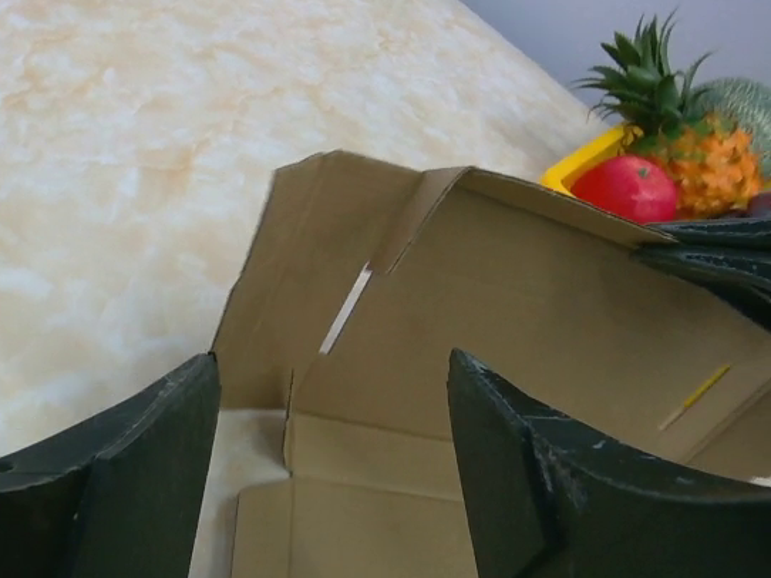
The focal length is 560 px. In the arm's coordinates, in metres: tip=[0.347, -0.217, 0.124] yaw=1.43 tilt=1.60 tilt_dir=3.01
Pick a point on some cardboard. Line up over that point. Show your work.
Cardboard: at (485, 264)
Where the gripper would land: (231, 508)
Gap right in the picture ≈ 0.064 m
Gap up in the picture ≈ 0.064 m
Picture right, in the arm's axes = (cos(yaw), sin(yaw)) = (cos(1.43), sin(1.43)) = (0.140, 0.990)
Picture up, in the arm's axes = (-sin(yaw), cos(yaw)) = (-0.990, 0.140)
Move = gap right · picture right + gap up · picture up = 0.064 · (0.140, 0.990) + 0.064 · (-0.990, 0.140) = (-0.054, 0.072) m
Target = tip + move = (0.347, -0.217) + (-0.054, 0.072) = (0.293, -0.145) m
Distance to move = √((-0.054)² + 0.072²) = 0.090 m
Already lined up (within 0.02 m)? 0.090 ≥ 0.02, so no
